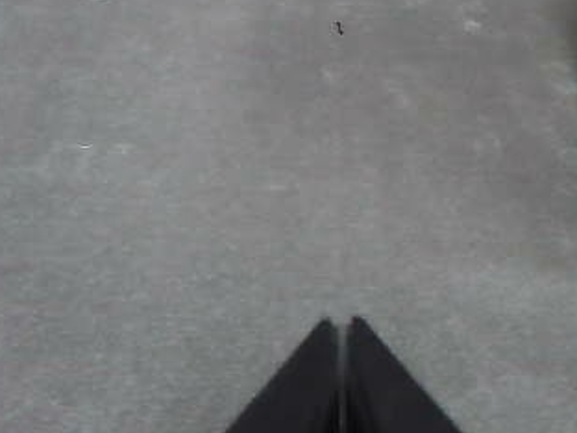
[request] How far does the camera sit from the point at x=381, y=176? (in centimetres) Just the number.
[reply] 35.7
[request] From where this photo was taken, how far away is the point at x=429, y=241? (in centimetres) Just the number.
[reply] 32.5
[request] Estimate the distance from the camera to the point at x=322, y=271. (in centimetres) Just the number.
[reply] 31.1
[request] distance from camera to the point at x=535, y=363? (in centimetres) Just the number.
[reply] 27.8
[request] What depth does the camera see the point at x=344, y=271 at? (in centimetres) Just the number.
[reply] 31.1
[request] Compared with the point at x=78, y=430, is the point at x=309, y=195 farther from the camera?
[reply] yes
